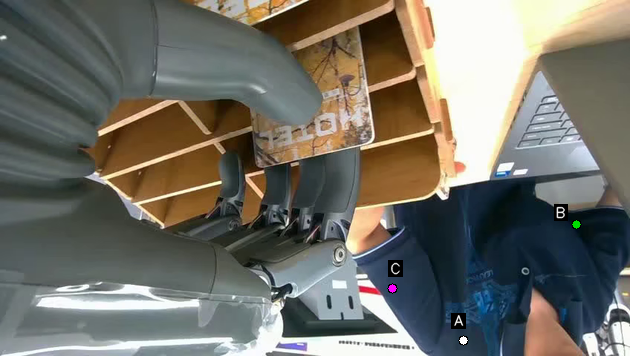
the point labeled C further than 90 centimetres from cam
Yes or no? No
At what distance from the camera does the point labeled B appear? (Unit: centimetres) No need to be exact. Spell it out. Seventy-three centimetres
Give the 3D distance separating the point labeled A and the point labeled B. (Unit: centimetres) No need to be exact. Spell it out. Forty-three centimetres
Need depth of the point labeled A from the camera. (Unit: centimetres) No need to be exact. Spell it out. Fifty-five centimetres
